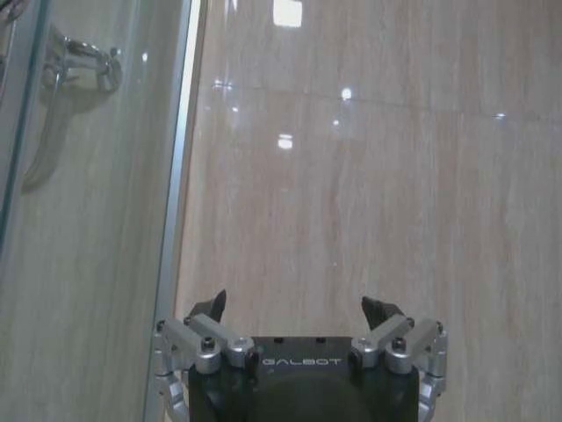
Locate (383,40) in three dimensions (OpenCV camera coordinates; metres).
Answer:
(0.183, -0.243, 0.509)

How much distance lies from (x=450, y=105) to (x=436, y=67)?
0.06 metres

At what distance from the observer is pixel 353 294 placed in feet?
1.55

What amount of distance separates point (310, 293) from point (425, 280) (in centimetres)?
19.6

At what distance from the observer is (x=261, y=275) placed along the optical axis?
1.533 feet

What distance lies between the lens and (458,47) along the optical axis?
50.9 centimetres

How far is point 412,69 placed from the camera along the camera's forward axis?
0.51 m

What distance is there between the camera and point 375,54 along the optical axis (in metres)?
0.51

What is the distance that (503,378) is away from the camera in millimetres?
466

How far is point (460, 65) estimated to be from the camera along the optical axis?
50.7 centimetres

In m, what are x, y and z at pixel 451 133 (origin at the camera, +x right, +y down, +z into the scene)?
(0.300, -0.115, 0.498)

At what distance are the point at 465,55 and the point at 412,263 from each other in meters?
0.30

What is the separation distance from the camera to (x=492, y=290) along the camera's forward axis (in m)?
0.47

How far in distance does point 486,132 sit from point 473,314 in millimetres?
242

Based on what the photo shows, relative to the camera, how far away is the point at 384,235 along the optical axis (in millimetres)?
480

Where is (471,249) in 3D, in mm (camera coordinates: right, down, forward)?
(322, 38, 480)

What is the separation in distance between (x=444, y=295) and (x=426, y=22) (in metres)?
0.37
